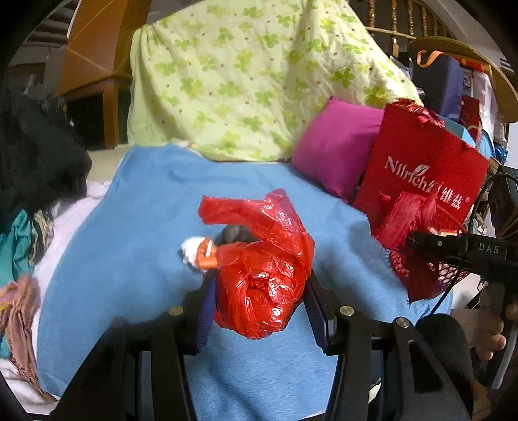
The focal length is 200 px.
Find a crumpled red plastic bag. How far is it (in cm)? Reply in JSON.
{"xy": [265, 278], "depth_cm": 9.7}
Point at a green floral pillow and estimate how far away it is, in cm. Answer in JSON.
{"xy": [243, 81], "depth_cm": 85.8}
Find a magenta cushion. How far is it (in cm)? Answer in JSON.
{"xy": [337, 146], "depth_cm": 56.5}
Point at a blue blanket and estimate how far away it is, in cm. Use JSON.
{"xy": [129, 227], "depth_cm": 37.5}
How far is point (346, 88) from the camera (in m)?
0.650
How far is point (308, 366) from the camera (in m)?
0.190
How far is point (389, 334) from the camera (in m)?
0.058
